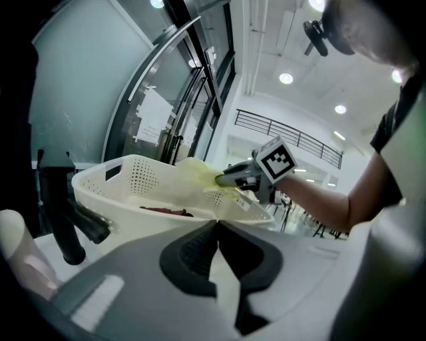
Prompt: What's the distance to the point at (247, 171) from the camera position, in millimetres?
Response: The camera is 228 millimetres from the point at (247, 171).

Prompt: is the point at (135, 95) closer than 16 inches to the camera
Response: no

